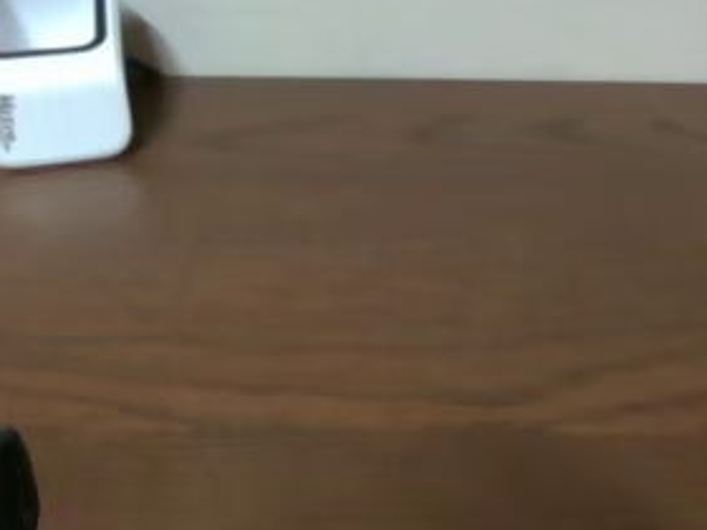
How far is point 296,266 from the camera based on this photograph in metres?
0.414

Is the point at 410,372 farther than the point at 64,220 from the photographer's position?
No

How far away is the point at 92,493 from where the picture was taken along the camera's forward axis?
30.7 cm

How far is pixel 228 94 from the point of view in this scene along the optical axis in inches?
23.18

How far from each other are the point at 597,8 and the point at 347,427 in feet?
1.237

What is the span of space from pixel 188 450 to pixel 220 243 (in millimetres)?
139

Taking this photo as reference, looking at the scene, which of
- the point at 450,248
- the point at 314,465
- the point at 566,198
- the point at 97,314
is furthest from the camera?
the point at 566,198

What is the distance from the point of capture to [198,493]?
11.96 inches

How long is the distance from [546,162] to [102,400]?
0.287 m

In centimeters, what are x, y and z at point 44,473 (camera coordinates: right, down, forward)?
(-11.1, 7.5, 31.6)

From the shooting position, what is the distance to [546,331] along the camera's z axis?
0.364m

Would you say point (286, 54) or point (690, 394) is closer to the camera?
point (690, 394)

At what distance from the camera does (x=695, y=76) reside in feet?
1.891

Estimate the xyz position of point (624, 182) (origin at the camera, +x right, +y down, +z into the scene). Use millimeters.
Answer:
(160, -48, 467)

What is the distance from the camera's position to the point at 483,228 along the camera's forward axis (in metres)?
0.434

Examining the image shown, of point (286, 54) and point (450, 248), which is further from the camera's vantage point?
point (286, 54)

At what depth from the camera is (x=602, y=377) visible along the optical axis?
338 mm

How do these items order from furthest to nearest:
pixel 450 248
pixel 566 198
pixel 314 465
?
pixel 566 198 → pixel 450 248 → pixel 314 465

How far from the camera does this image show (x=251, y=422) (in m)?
0.331

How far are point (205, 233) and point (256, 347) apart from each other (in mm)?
97

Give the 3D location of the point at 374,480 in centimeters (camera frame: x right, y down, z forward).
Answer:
(0.9, 7.7, 30.3)

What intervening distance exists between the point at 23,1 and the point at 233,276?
0.813 feet

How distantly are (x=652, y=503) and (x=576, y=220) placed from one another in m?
0.186
